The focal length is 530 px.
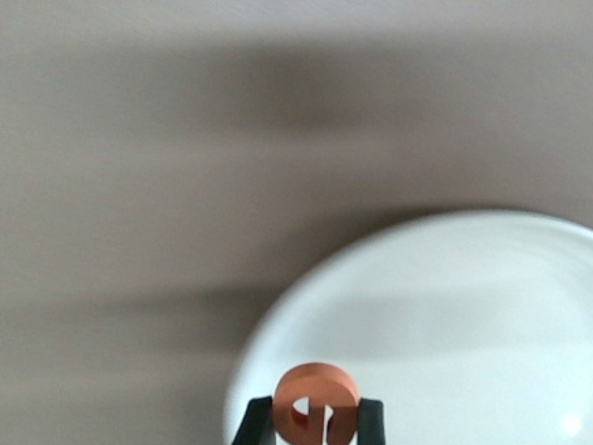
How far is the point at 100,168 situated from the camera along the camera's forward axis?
20.4 centimetres

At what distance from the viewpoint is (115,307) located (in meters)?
0.224

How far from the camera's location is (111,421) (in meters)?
0.243

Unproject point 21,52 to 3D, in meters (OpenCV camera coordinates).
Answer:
(-0.093, -0.058, 0.192)

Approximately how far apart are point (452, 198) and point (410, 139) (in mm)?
29

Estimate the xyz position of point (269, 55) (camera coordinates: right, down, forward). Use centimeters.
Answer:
(-0.9, -5.8, 18.8)

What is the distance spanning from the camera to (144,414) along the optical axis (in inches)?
9.49

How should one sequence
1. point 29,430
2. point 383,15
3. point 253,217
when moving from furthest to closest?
point 29,430 → point 253,217 → point 383,15

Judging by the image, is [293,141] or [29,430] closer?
[293,141]

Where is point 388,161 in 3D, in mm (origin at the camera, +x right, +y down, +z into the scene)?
(35, -23, 197)

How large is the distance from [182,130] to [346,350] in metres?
0.109

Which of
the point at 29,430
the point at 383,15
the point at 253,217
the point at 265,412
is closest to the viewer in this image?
the point at 265,412

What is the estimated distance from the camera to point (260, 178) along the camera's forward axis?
0.663 ft

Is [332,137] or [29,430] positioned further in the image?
[29,430]

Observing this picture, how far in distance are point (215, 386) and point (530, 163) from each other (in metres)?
0.162

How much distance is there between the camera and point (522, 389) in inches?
8.81

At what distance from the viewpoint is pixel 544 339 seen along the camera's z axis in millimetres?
215

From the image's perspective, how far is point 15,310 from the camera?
0.226 meters

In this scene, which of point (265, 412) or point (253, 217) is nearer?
point (265, 412)

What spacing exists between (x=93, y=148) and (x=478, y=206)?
14.6 centimetres

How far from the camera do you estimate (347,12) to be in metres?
0.181

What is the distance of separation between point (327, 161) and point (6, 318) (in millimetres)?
147

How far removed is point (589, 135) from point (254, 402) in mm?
154
